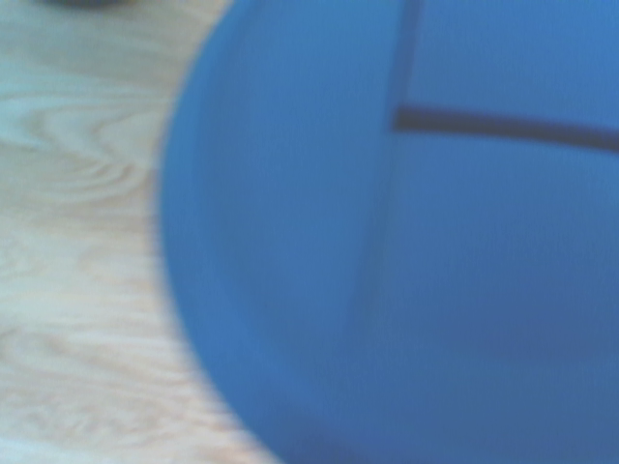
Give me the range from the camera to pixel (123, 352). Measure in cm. 31.5 cm
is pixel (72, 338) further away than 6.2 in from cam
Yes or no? Yes
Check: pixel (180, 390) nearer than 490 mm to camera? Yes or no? Yes
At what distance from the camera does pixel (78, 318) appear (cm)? 32.2 cm
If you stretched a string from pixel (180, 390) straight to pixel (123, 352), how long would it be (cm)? 3.8 cm
